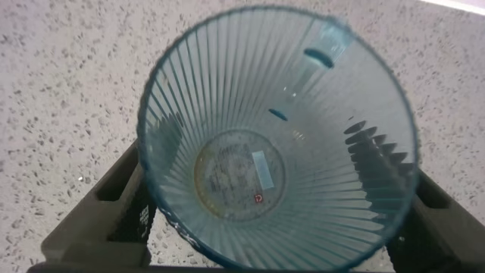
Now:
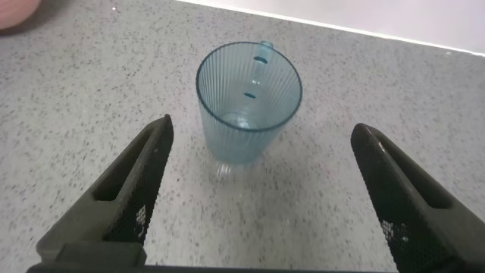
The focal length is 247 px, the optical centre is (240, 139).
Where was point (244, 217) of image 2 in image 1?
out of view
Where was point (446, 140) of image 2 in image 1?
out of view
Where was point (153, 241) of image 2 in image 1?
out of view
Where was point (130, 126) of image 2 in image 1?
[69, 160]
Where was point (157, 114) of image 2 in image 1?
[117, 138]
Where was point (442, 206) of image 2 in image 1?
on the gripper
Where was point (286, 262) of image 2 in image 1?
out of view
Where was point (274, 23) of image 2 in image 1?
out of view
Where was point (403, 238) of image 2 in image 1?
on the gripper
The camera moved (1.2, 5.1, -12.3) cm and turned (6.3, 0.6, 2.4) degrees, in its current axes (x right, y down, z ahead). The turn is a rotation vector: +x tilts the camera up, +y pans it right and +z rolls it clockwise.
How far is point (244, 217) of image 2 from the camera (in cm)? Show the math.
Same point in image 1: out of view, so can't triangulate
Depth ≈ 25.7 cm
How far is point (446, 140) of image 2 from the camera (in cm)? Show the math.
Same point in image 1: out of view, so can't triangulate
Depth ≈ 33.1 cm
